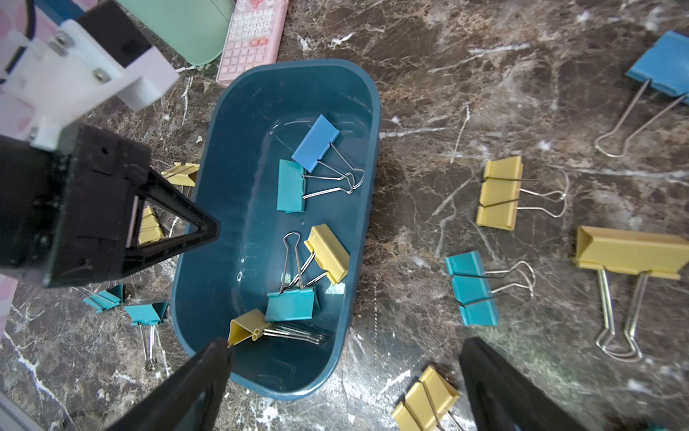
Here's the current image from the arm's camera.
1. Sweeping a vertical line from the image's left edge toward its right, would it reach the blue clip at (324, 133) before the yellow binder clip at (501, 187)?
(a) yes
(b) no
a
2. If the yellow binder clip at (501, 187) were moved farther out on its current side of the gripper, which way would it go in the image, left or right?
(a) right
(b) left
a
